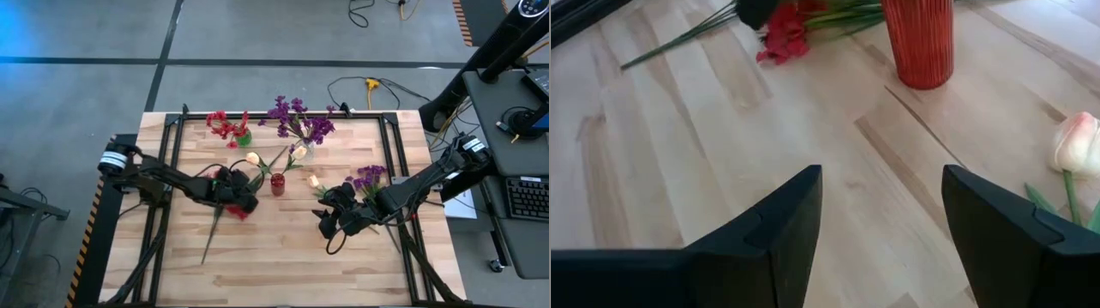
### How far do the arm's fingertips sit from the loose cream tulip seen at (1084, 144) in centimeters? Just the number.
16.6

